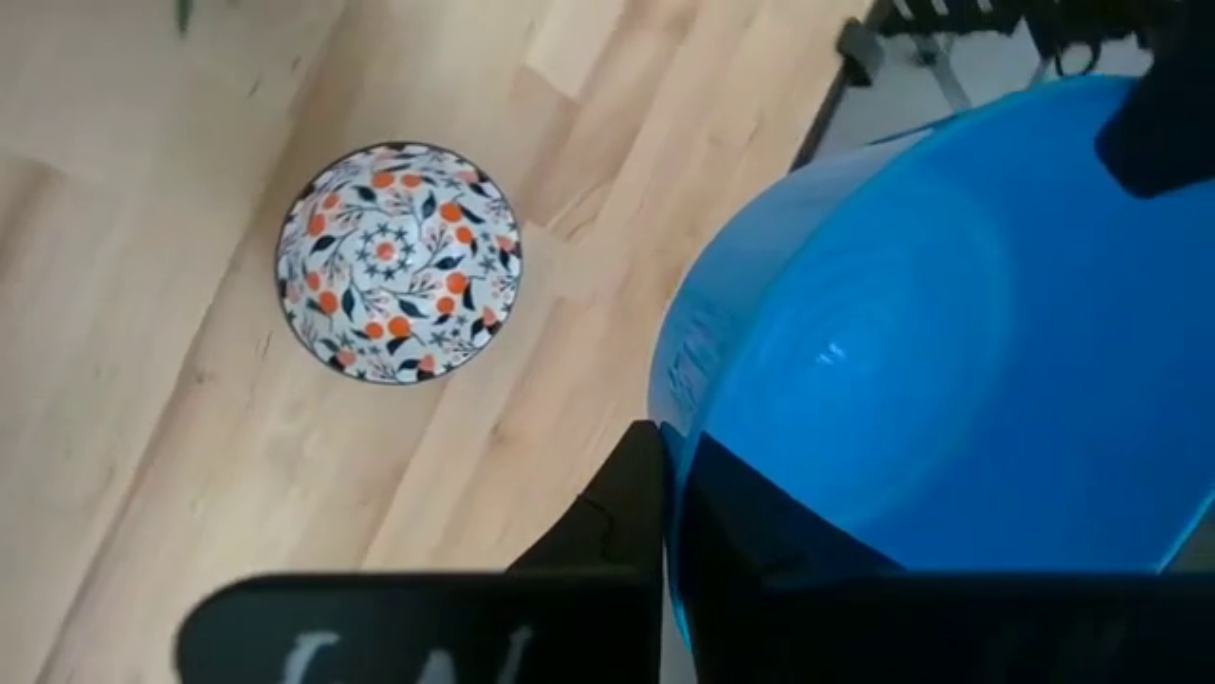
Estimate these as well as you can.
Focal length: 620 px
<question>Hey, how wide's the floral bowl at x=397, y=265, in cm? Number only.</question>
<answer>11.9</answer>
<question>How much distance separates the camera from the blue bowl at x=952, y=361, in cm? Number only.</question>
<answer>14.9</answer>
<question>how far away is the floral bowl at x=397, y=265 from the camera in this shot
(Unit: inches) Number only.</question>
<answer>13.6</answer>
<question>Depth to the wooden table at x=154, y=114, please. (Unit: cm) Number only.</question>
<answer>27.3</answer>
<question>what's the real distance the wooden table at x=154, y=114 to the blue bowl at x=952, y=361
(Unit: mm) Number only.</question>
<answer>332</answer>
